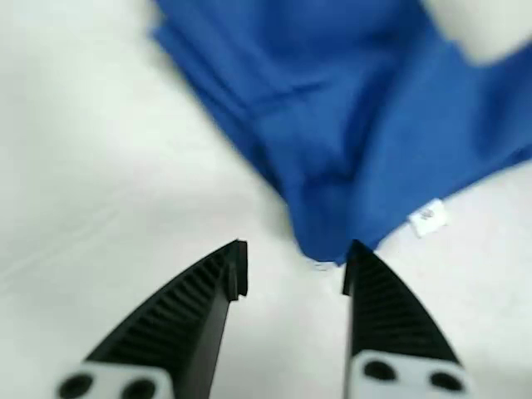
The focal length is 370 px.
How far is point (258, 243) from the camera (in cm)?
19.2
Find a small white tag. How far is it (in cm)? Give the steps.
Location: (429, 218)
Endpoints: (423, 207), (436, 229)
Apparent size = √((436 - 423)² + (229 - 207)²) = 26 px
Real size ≈ 1.2 cm
Depth = focal length × real size / apparent size = 370 × 1.2 / 26 = 17.1 cm
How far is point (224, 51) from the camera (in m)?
0.160
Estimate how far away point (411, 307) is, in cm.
9.7
